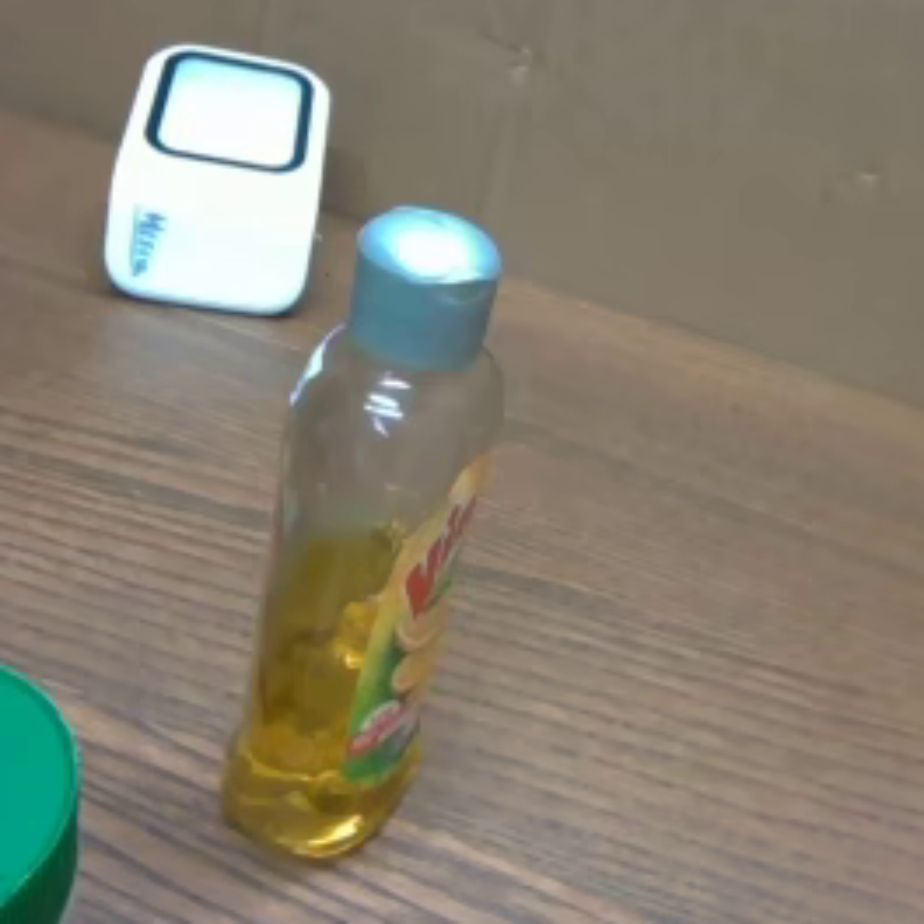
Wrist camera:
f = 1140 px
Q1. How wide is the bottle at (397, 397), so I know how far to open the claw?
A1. 3.9 centimetres

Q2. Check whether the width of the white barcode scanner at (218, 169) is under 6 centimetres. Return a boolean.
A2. False

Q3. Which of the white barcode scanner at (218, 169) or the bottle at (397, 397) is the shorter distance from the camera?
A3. The bottle

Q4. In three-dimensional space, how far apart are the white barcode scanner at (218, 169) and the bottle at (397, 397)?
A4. 30.9 centimetres

